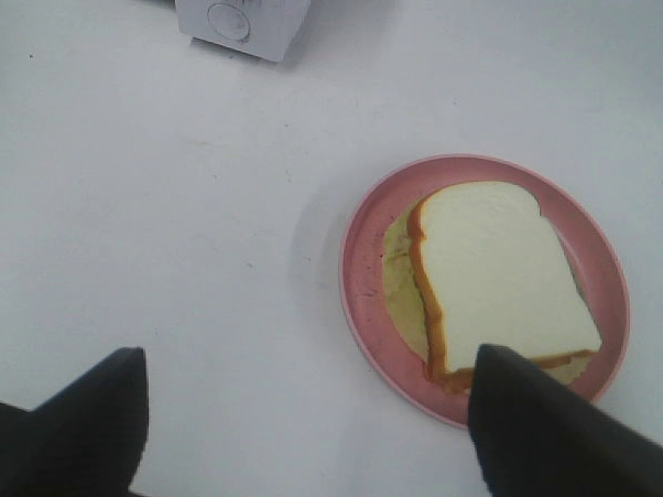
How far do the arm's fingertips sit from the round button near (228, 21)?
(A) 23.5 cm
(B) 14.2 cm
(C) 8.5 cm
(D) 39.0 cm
D

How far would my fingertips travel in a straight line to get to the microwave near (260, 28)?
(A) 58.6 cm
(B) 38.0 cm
B

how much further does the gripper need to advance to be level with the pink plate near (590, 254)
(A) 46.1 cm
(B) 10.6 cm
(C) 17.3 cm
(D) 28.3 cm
D

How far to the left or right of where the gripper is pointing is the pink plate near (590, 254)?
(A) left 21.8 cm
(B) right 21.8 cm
B

